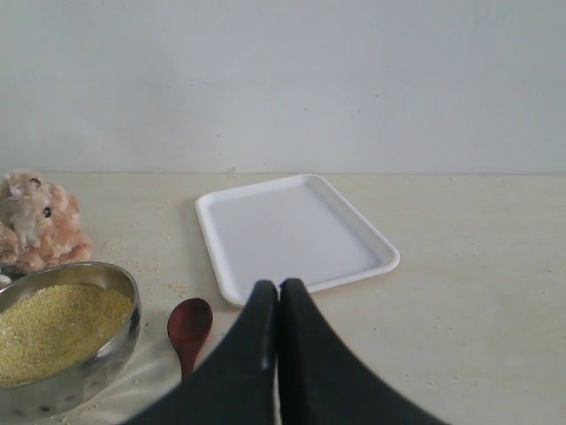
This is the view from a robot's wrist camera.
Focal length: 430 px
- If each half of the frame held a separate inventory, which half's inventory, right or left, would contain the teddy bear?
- left
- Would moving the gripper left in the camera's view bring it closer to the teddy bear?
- yes
